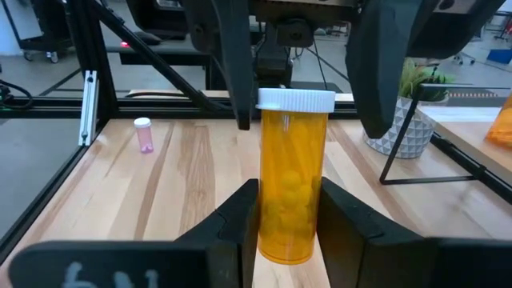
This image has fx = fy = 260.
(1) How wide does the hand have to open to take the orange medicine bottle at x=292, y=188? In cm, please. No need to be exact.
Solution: 2
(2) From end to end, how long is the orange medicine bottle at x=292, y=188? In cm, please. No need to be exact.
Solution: 6
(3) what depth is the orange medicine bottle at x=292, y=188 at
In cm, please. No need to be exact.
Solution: 9
